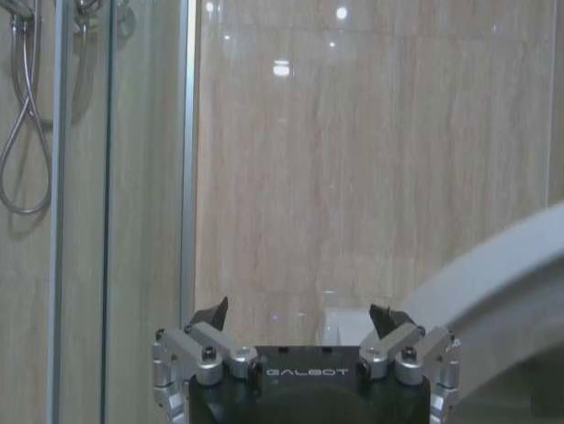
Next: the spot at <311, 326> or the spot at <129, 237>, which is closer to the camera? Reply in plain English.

It looks like the spot at <129, 237> is nearer.

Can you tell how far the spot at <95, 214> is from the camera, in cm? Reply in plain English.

Roughly 48.4 centimetres from the viewpoint.

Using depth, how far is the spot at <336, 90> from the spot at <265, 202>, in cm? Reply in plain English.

Around 32.5 centimetres, point to point.

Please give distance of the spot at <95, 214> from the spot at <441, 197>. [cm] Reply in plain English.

It comes to 85.2 centimetres.

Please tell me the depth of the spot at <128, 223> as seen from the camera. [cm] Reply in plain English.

58.4 centimetres.

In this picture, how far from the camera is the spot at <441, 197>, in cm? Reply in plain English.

The camera is 86.2 centimetres from the spot at <441, 197>.

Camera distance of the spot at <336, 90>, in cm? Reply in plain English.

Close to 87.9 centimetres.

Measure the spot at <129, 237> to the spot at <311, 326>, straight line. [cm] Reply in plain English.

It comes to 49.3 centimetres.

